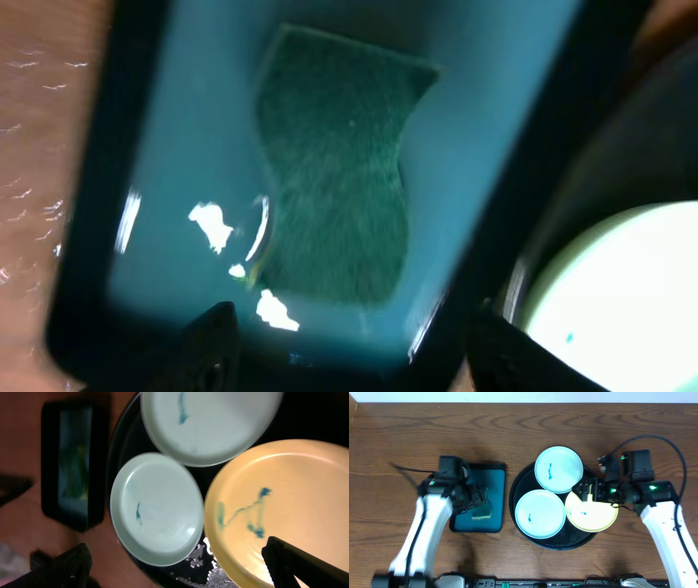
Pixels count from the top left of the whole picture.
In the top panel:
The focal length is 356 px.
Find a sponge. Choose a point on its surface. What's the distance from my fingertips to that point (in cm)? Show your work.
Where the fingertips would meet: at (348, 321), depth ~ 9.5 cm
Sponge: at (339, 207), depth ~ 18.1 cm
Ahead = object depth - fingertip depth = 18.1 - 9.5 = 8.6 cm
Right of the fingertips ~ -0.5 cm
Down from the fingertips ~ -2.8 cm
Total distance = sqrt(ahead**2 + right**2 + down**2) = sqrt(8.6**2 + (-0.5)**2 + (-2.8)**2) = 9.1 cm
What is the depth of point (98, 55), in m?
0.145
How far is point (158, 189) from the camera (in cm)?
16.4
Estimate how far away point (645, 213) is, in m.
0.209
